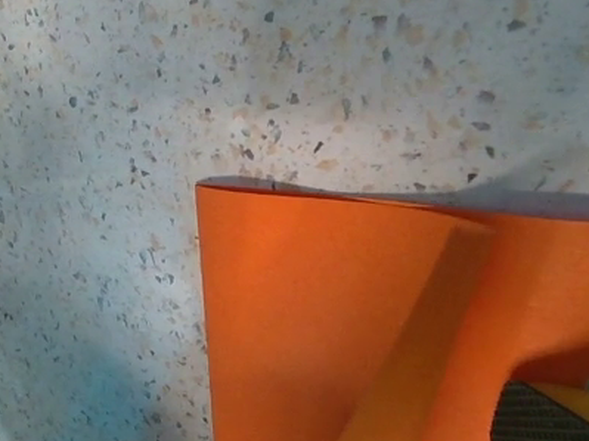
What is the separation between the fingertips and the paper at (372, 354)?
[A] 3 cm
[B] 2 cm
[C] 5 cm
[D] 1 cm
Answer: A
